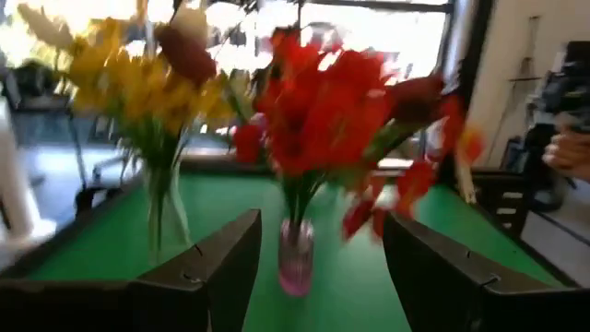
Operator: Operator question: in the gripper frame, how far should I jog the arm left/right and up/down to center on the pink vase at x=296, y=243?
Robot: Left: 1.3 cm and down: 15.5 cm.
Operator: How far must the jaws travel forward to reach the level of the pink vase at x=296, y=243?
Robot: Around 21.5 cm.
